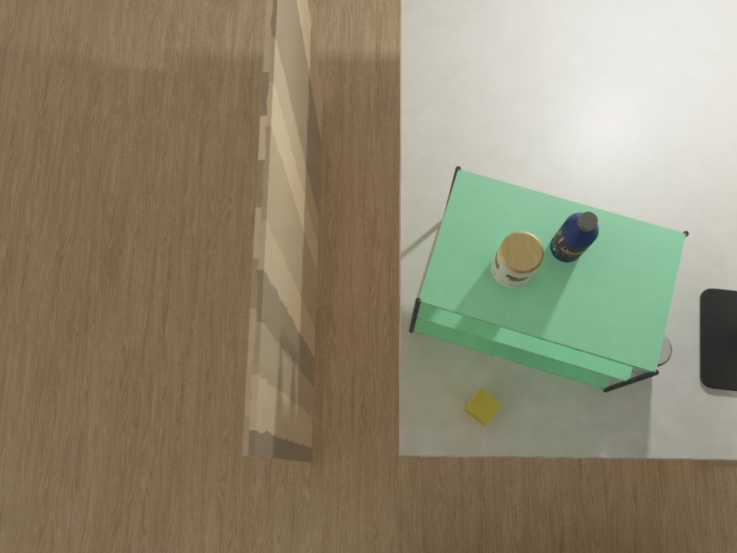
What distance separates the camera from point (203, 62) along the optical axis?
2.518 meters

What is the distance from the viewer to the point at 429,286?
4.425 feet

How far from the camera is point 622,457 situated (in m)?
1.559

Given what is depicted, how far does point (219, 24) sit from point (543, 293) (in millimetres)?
1716

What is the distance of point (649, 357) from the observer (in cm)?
131.1

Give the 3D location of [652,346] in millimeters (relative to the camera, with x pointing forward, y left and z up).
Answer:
(1316, -502, -124)

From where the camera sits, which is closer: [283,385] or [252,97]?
[283,385]

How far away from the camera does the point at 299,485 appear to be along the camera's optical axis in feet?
7.115

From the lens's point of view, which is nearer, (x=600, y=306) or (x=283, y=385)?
(x=600, y=306)

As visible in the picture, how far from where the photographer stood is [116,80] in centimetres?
250.6

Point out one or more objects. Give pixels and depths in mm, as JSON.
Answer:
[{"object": "bottle", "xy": [574, 236], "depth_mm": 1247}, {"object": "can", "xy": [517, 259], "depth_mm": 1245}]

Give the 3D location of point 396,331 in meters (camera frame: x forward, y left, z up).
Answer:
(2.279, -0.086, -0.168)

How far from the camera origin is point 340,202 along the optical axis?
238.6 centimetres

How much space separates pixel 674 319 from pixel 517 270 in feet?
1.912

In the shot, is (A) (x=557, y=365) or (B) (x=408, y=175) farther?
(B) (x=408, y=175)

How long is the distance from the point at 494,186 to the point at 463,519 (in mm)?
1142

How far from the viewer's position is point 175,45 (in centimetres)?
253.6

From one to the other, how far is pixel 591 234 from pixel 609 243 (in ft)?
0.467
